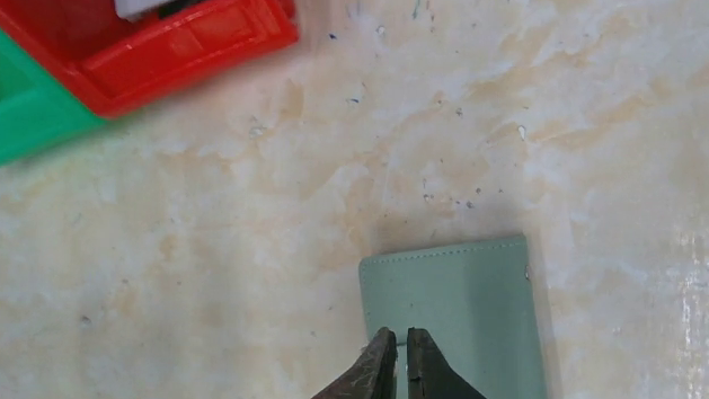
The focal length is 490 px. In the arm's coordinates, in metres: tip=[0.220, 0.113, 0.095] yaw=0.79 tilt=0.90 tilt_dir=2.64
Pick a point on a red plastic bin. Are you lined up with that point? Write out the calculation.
Red plastic bin: pixel (118, 61)
Going straight down, the gripper lands at: (461, 310)
Gap right in the picture ≈ -0.155 m
Gap up in the picture ≈ 0.115 m
Picture right, in the arm's axes = (cos(yaw), sin(yaw)) = (cos(0.79), sin(0.79)) = (0.704, 0.710)
Picture up, in the arm's axes = (-sin(yaw), cos(yaw)) = (-0.710, 0.704)
Move = gap right * picture right + gap up * picture up = -0.155 * (0.704, 0.710) + 0.115 * (-0.710, 0.704) = (-0.191, -0.029) m
Goal = tip + move = (0.220, 0.113) + (-0.191, -0.029) = (0.029, 0.084) m
Distance to move = sqrt((-0.191)^2 + (-0.029)^2) = 0.193 m
Lined up (within 0.02 m)? 0.193 >= 0.02, so no
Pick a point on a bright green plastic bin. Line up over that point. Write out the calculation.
Bright green plastic bin: pixel (9, 112)
Going straight down, the gripper lands at: (461, 310)
Gap right in the picture ≈ -0.232 m
Gap up in the picture ≈ 0.098 m
Picture right, in the arm's axes = (cos(yaw), sin(yaw)) = (cos(0.79), sin(0.79)) = (0.704, 0.710)
Picture up, in the arm's axes = (-sin(yaw), cos(yaw)) = (-0.710, 0.704)
Move = gap right * picture right + gap up * picture up = -0.232 * (0.704, 0.710) + 0.098 * (-0.710, 0.704) = (-0.233, -0.096) m
Goal = tip + move = (0.220, 0.113) + (-0.233, -0.096) = (-0.013, 0.017) m
Distance to move = sqrt((-0.233)^2 + (-0.096)^2) = 0.252 m
Already lined up (within 0.02 m)? 0.252 >= 0.02, so no
